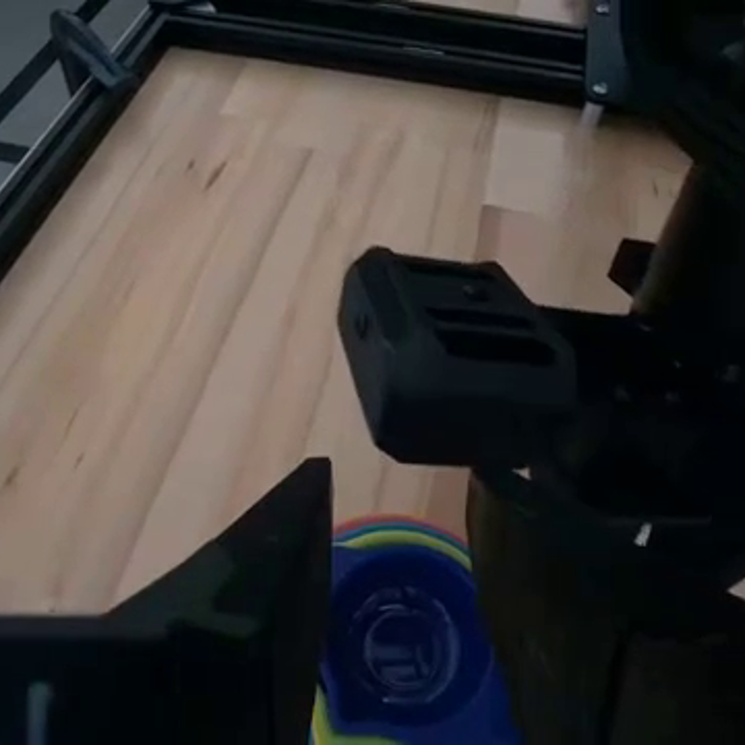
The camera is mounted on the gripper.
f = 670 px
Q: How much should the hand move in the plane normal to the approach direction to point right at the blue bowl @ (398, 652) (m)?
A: Right: 0.004 m and down: 0.092 m.
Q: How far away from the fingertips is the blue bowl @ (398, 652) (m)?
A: 0.114 m.
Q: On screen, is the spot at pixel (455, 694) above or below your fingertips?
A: Below.
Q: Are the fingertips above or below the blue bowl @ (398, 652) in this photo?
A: Above.
